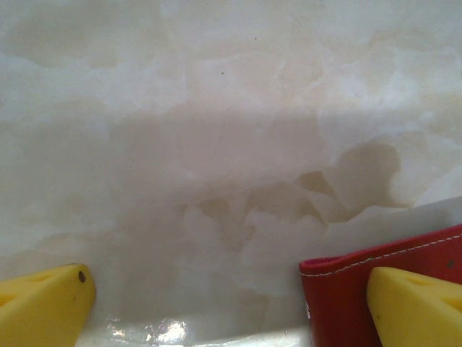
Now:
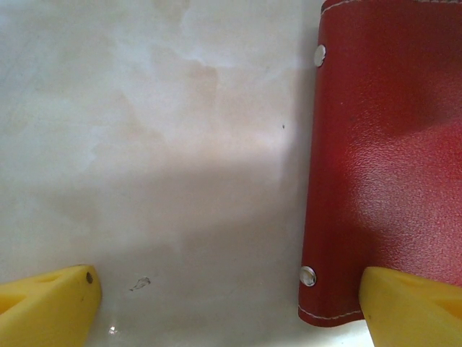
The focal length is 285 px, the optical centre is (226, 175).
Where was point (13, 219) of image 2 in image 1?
out of view
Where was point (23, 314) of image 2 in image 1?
on the gripper
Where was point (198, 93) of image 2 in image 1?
[248, 319]
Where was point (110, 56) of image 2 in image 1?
[173, 282]
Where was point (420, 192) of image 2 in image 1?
out of view
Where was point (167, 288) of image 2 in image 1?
out of view
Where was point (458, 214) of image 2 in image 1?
out of view
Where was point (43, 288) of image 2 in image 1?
on the gripper
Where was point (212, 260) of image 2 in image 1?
out of view
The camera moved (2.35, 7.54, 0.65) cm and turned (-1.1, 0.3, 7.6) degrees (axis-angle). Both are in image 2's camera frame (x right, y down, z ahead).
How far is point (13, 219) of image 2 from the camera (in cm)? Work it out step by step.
Same point in image 1: out of view, so can't triangulate
Depth by eye ≈ 8.9 cm
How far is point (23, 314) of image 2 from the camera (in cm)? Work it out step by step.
Same point in image 1: it moves with the camera, so can't triangulate
Depth by eye ≈ 6.2 cm
